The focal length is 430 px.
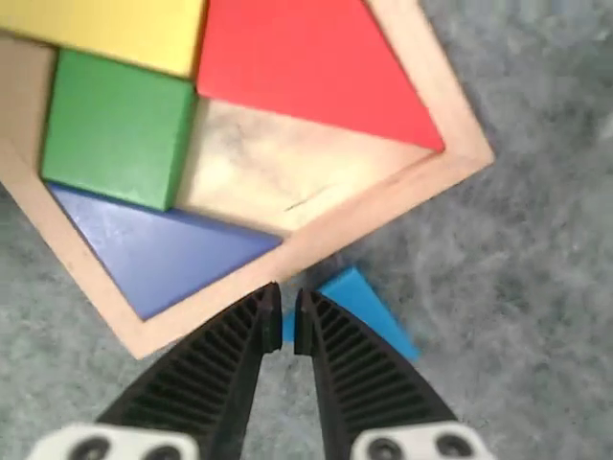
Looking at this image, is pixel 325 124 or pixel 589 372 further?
pixel 589 372

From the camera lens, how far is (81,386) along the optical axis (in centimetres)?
14.4

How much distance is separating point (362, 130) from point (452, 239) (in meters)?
0.045

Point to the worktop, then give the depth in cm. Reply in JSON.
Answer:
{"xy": [536, 287], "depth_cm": 13.7}

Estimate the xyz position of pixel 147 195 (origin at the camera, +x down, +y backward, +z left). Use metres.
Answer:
(-0.010, -0.121, 0.047)

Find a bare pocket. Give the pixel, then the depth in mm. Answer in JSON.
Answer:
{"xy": [287, 173], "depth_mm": 128}

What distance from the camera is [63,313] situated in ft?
0.454

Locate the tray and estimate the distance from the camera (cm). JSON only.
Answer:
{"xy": [455, 158], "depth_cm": 12.1}

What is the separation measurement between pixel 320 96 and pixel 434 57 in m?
0.032

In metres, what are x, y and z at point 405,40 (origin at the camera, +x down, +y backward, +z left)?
(-0.050, -0.115, -0.024)

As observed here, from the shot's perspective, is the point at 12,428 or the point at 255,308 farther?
the point at 12,428

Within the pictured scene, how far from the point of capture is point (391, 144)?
0.409 ft

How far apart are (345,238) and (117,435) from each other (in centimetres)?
7.4

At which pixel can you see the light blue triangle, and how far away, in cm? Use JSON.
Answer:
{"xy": [369, 308], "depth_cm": 12.9}

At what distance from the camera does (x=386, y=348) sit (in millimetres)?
100

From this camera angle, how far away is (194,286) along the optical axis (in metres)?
0.127

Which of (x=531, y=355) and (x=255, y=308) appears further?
(x=531, y=355)

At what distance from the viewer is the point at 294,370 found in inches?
5.64

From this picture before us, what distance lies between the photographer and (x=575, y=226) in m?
0.133

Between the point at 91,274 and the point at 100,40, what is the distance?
64mm

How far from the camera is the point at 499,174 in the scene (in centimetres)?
13.0
